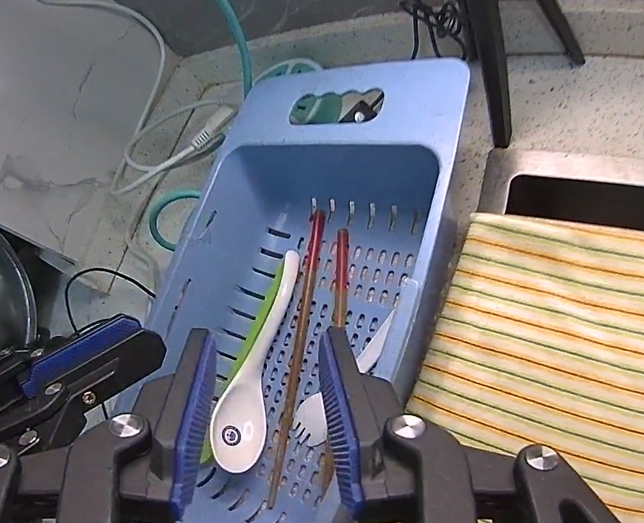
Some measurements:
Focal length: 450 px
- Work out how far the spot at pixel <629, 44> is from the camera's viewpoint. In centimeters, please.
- 24.7 cm
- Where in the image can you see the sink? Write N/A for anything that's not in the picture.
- <624, 187>
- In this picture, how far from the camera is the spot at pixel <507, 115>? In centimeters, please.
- 27.4 cm
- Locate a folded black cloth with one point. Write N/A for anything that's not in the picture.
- N/A
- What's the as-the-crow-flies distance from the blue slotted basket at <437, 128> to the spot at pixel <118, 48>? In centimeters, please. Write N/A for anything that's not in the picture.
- 40.1 cm
